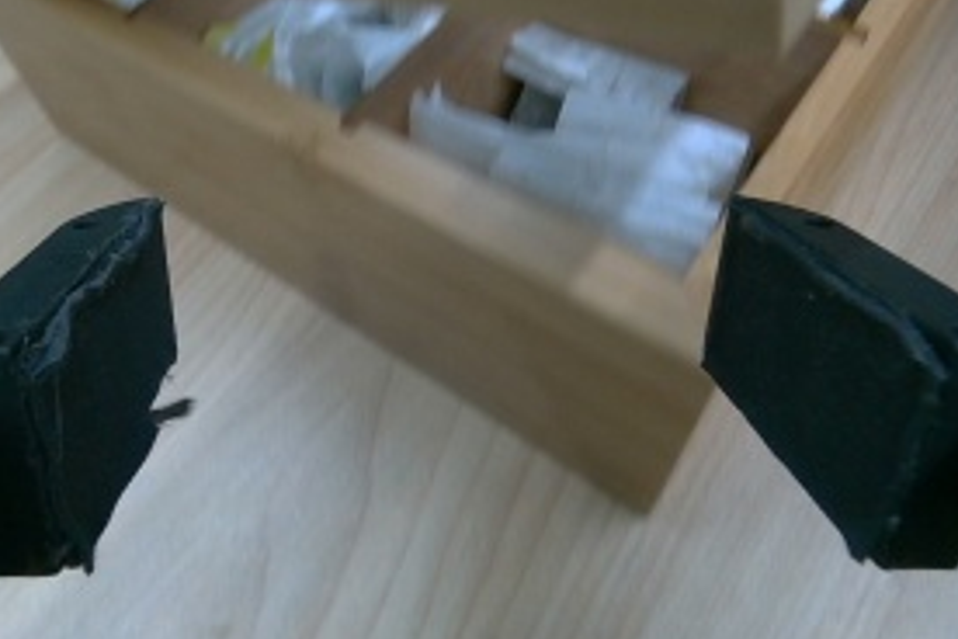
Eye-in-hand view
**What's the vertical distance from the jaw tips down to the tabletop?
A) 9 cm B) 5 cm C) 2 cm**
A) 9 cm

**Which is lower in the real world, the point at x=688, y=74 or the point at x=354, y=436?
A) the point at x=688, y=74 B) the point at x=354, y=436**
B) the point at x=354, y=436

